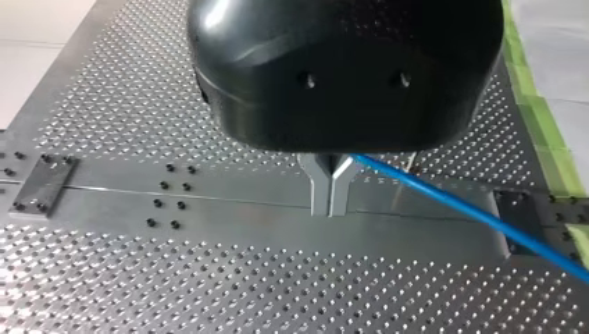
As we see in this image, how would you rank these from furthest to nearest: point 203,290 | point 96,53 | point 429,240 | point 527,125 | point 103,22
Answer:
1. point 103,22
2. point 96,53
3. point 527,125
4. point 429,240
5. point 203,290

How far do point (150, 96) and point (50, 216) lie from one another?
243mm

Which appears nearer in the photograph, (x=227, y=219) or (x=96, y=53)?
(x=227, y=219)

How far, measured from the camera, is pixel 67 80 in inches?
27.38

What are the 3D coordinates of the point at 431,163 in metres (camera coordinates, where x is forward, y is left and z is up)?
(0.614, -0.192, 0.024)

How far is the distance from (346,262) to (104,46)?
0.580 meters

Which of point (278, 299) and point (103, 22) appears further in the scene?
point (103, 22)

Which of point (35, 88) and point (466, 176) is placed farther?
point (35, 88)

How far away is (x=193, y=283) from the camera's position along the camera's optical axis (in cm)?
48.6

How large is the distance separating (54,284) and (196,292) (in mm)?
160

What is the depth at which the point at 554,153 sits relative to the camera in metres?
0.635

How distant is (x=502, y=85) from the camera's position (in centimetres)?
73.1

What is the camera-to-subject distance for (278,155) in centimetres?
61.6

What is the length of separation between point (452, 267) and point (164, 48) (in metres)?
0.601

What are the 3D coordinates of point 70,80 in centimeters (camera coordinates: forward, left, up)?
(69.6, 37.6, 16.4)

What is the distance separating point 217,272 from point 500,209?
37.6 centimetres

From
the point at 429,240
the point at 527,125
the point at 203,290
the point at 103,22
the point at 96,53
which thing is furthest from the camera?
the point at 103,22

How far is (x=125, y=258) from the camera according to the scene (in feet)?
1.648

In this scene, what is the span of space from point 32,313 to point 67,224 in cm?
11.3

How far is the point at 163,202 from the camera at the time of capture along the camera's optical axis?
1.815 ft

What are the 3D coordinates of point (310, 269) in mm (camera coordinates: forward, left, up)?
(503, -13, -106)

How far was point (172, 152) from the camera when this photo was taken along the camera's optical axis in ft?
1.997

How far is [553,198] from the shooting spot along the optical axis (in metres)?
0.584
